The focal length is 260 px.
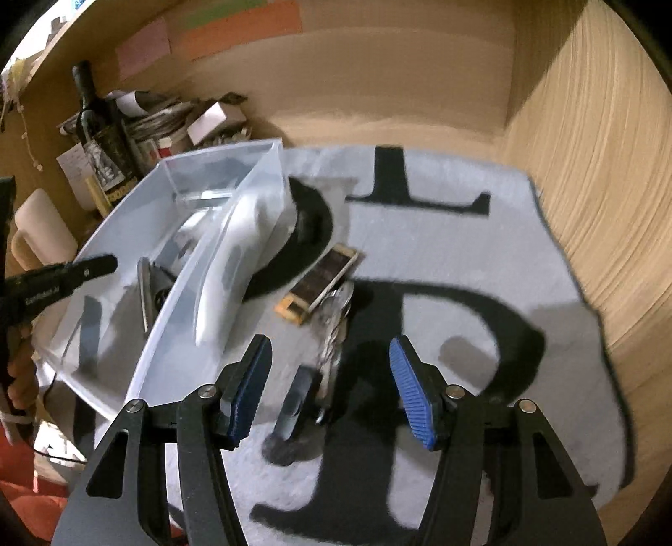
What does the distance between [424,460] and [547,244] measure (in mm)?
244

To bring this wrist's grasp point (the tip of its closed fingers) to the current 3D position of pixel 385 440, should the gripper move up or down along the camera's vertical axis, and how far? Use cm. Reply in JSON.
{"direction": "down", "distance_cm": 5.6}

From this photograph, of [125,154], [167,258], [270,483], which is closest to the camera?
[270,483]

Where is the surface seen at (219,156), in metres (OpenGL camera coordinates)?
(-0.118, 0.132, -0.238)

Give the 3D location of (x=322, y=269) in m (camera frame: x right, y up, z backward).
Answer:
(-0.006, 0.008, -0.202)

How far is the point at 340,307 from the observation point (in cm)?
18.0

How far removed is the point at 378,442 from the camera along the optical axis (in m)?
0.126

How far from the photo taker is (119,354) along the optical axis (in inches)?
6.61

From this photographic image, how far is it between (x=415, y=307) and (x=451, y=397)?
0.375ft

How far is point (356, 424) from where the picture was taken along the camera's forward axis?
135mm

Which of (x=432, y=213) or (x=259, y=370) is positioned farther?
(x=432, y=213)

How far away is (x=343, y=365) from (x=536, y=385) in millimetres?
141

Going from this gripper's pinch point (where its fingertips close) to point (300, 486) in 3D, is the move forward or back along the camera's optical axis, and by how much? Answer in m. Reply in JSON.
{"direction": "back", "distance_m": 0.018}

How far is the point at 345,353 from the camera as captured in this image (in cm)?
16.5

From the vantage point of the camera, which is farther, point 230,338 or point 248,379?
point 230,338

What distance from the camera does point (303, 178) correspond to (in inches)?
12.09

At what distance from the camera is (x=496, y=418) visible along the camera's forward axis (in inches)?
2.45

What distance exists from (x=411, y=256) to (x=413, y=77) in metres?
0.287

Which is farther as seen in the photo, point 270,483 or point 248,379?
point 270,483

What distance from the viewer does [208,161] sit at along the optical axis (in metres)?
0.245

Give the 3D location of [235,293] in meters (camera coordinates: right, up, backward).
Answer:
(-0.073, -0.011, -0.191)

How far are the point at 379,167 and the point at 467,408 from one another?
309mm

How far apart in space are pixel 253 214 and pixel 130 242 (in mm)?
150

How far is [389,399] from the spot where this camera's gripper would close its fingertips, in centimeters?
5.2

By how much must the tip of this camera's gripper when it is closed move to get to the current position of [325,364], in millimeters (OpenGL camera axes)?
(-4, -19, -32)

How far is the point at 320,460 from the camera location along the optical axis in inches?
4.79

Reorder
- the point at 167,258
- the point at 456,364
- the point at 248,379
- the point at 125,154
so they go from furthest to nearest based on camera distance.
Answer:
1. the point at 125,154
2. the point at 167,258
3. the point at 456,364
4. the point at 248,379
